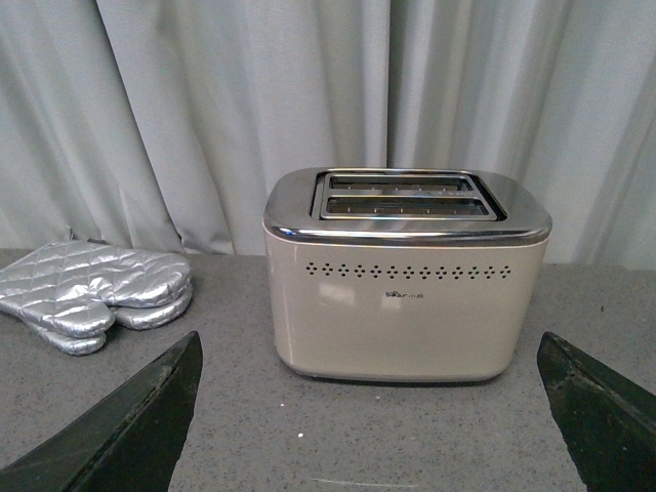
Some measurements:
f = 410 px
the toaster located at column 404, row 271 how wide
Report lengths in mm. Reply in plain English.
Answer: For the toaster located at column 404, row 271, the width is 233 mm.
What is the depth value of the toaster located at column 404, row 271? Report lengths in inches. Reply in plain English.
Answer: The toaster located at column 404, row 271 has a depth from the camera of 13.3 in.
